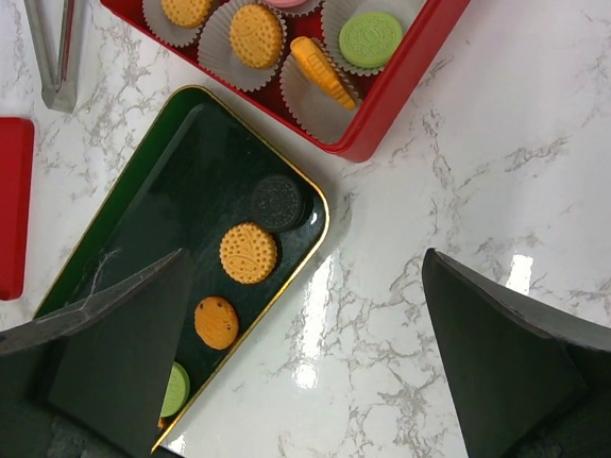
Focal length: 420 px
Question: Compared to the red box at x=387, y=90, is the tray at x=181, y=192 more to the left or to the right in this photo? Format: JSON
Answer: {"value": "left"}

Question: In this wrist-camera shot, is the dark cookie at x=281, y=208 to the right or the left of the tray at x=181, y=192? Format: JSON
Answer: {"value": "right"}

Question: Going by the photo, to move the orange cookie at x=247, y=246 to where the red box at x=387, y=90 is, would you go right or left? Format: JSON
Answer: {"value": "right"}

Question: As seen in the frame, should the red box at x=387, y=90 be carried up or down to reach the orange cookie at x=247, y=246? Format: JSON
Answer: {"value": "down"}

